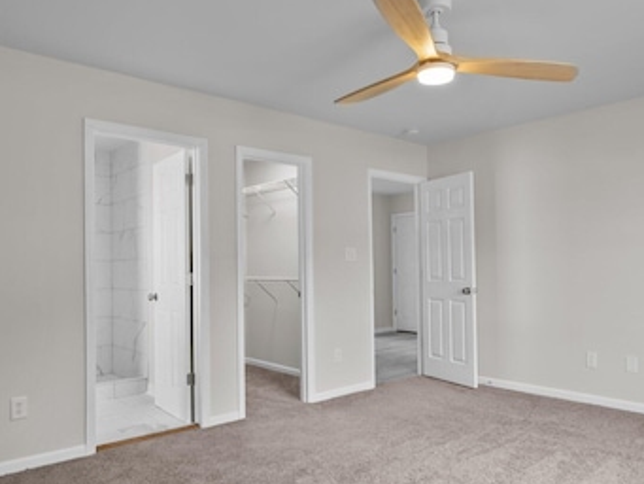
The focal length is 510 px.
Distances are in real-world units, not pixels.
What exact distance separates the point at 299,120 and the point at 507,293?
2489 mm

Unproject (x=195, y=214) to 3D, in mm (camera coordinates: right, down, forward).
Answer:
(-924, -193, 3893)

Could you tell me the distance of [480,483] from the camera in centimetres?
259

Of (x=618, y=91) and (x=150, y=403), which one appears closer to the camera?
(x=618, y=91)

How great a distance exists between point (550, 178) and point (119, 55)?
3506 millimetres

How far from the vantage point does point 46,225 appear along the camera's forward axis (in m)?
3.17

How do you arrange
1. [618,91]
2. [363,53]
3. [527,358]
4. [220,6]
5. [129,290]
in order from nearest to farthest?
[220,6], [363,53], [618,91], [527,358], [129,290]

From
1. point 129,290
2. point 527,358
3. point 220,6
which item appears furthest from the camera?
point 129,290

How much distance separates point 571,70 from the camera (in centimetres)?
243

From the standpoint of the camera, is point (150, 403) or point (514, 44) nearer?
point (514, 44)

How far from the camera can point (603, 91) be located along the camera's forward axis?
12.3 feet

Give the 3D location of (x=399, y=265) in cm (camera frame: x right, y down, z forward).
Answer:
(144, 45, 908)

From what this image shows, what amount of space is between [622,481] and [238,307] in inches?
109

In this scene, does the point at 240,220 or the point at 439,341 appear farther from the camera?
the point at 439,341

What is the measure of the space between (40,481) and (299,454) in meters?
1.42

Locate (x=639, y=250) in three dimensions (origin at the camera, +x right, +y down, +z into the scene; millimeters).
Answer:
(2511, 72, 3812)

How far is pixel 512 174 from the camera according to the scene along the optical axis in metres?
4.68

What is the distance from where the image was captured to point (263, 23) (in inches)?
109

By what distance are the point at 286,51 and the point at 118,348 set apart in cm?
375

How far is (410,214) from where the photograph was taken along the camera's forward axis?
895 centimetres

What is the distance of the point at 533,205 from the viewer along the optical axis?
4.52 metres

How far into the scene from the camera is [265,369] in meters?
5.88

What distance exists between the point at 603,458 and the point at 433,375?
2337mm
